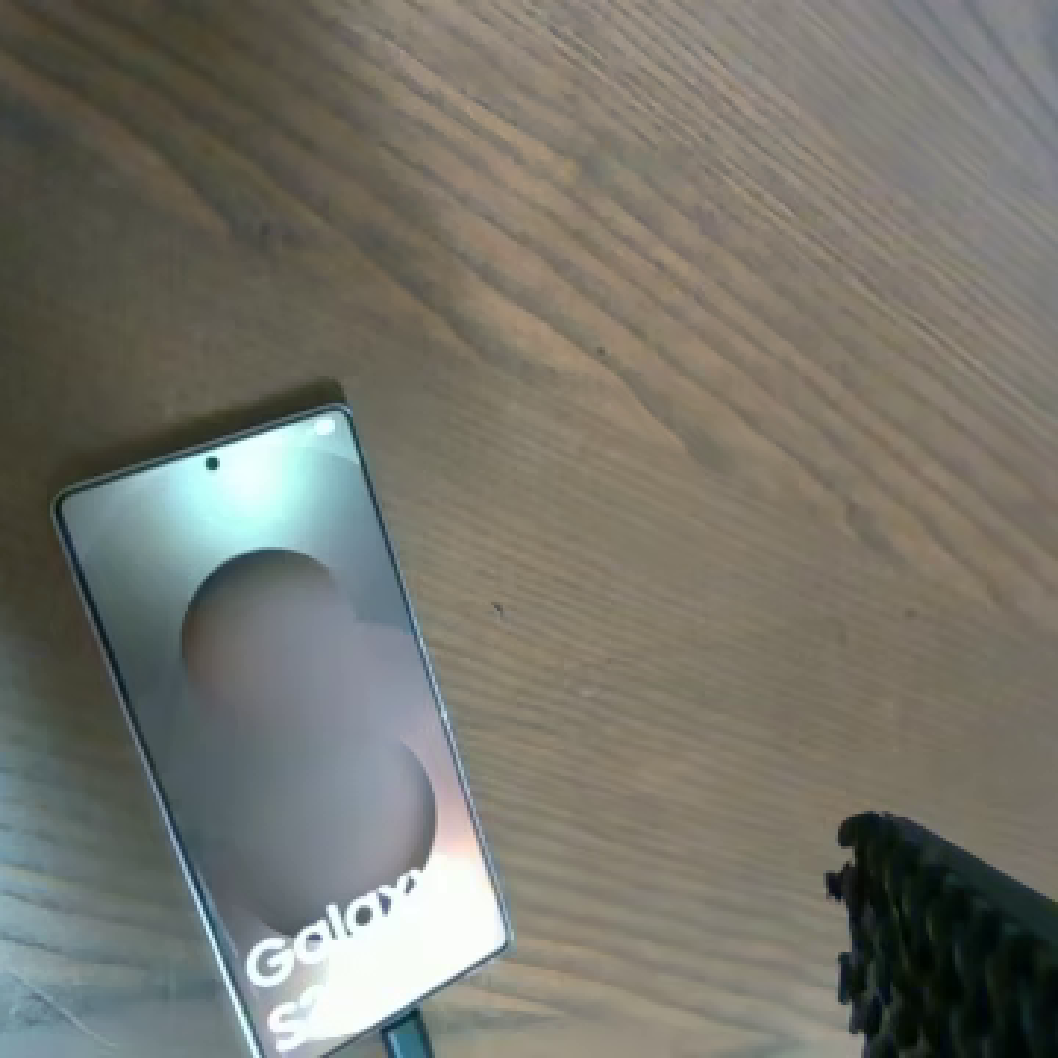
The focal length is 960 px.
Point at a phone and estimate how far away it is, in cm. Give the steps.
Pixel: (230, 553)
Edge pixels: (151, 785), (437, 694)
Apparent size = √((437 − 151)² + (785 − 694)²) = 300 px
True size ≈ 7.7 cm
Depth = focal length × true size / apparent size = 960 × 7.7 / 300 = 24.6 cm
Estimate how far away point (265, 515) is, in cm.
23.7
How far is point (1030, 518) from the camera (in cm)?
40.6
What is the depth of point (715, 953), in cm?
32.4
